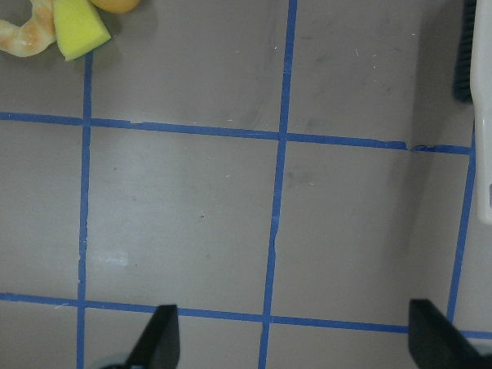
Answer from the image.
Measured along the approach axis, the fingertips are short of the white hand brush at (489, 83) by 10.2 in.
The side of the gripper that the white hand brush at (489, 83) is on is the right.
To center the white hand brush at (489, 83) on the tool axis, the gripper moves 9.0 in right and 5.1 in up.
